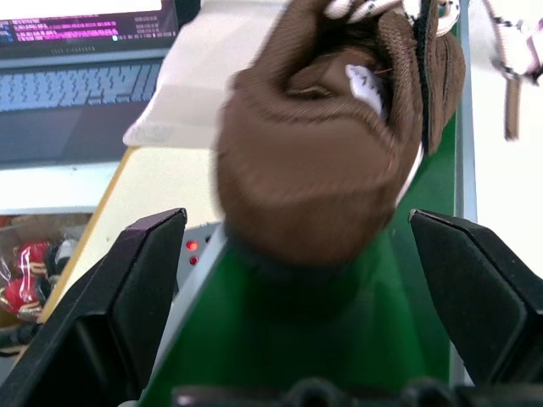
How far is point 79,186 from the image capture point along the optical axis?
31.8 cm

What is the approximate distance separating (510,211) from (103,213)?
10.49 inches

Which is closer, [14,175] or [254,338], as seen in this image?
[254,338]

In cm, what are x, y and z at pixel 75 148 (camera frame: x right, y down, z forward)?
(-20.5, -5.8, 34.9)

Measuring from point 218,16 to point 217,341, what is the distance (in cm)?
37.6

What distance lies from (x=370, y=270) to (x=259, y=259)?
0.037m

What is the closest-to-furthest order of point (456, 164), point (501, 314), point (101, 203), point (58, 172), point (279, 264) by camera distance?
point (501, 314) < point (279, 264) < point (456, 164) < point (101, 203) < point (58, 172)

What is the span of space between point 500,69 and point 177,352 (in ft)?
1.327

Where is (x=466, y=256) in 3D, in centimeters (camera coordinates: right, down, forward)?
(4.5, 1.2, 7.6)

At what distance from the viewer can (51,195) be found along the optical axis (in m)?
0.316

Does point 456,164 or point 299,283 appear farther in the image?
point 456,164

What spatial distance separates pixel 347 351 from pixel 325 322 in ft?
0.033

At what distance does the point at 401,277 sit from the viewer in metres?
0.110

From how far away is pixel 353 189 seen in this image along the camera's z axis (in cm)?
8.9

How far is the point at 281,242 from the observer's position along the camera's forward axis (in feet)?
0.327

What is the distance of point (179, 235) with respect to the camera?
9.9 centimetres

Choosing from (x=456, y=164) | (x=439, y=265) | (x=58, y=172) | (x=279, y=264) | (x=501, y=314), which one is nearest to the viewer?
(x=501, y=314)

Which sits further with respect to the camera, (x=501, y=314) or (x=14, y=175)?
(x=14, y=175)

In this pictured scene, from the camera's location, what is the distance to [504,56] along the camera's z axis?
0.339 meters

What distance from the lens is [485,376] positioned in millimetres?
69

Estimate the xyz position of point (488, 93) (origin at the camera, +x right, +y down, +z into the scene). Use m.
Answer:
(0.205, -0.104, 0.312)

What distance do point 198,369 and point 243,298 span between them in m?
0.024

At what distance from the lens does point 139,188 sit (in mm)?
228
